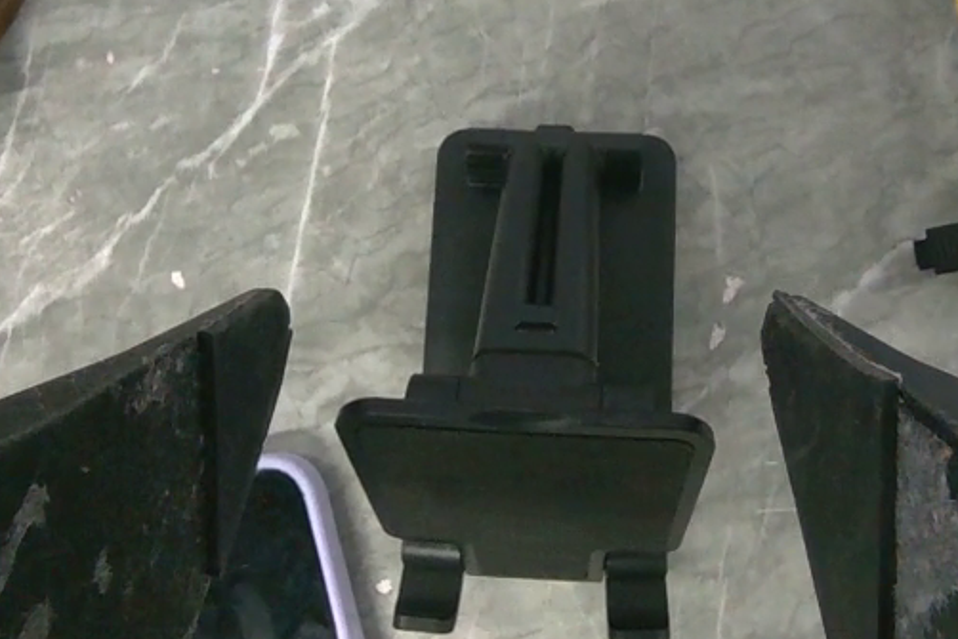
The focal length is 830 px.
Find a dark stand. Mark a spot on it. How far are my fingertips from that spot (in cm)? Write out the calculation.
Where the fingertips would meet: pixel (523, 318), depth ~ 14.9 cm
Dark stand: pixel (531, 464), depth ~ 16.1 cm
Forward = object depth - fingertip depth = 16.1 - 14.9 = 1.2 cm
Right of the fingertips ~ 0.1 cm
Down from the fingertips ~ 3.0 cm
Distance = sqrt(forward**2 + right**2 + down**2) = sqrt(1.2**2 + 0.1**2 + 3.0**2) = 3.2 cm
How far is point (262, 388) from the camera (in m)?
0.14
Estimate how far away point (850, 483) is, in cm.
10.7
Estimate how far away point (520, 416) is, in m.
0.15
